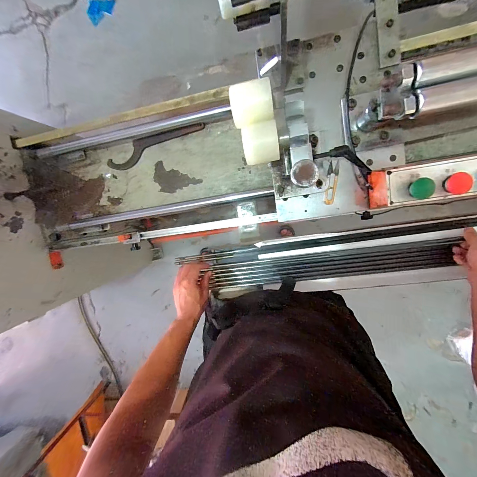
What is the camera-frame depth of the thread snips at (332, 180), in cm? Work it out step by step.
Edge pixels: (335, 161), (328, 205)
Real size across the view ≈ 10.8 cm
Size in pixels = sqrt((335 - 328)^2 + (205 - 161)^2) = 45 px
Focal length ≈ 220 px
Distance = focal length * real size / size in pixels = 220 * 10.8 / 45 = 52.8 cm
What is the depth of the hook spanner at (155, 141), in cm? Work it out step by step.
Edge pixels: (114, 169), (202, 122)
Real size across the view ≈ 29.9 cm
Size in pixels = sqrt((202 - 114)^2 + (169 - 122)^2) = 100 px
Distance = focal length * real size / size in pixels = 220 * 29.9 / 100 = 65.8 cm
